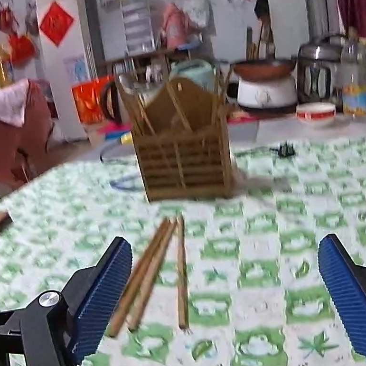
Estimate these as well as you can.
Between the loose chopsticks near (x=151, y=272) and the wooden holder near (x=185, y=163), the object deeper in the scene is the wooden holder.
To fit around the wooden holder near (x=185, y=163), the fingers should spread 6.0 inches.
